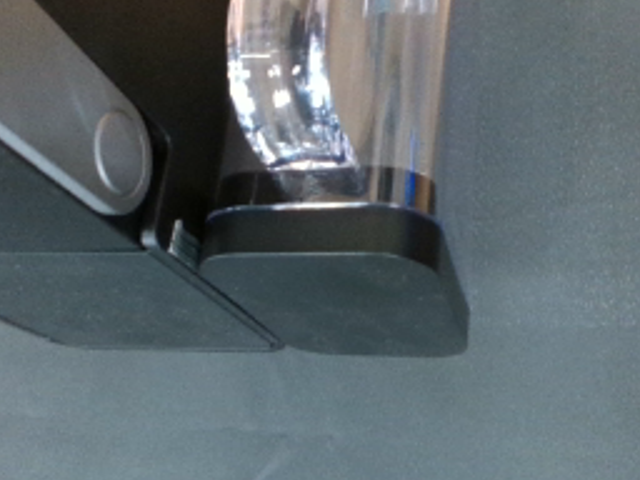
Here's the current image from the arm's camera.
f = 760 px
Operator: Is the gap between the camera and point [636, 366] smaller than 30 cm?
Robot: no
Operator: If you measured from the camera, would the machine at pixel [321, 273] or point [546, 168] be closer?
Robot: machine at pixel [321, 273]
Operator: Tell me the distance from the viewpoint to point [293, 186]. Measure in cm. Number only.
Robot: 23.0
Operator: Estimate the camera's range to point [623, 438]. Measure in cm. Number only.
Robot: 37.1
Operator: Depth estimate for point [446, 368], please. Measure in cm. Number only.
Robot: 41.1
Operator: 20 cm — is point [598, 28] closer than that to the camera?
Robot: no
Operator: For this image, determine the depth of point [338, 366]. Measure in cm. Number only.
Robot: 43.0
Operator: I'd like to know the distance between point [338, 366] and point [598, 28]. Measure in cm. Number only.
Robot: 25.6
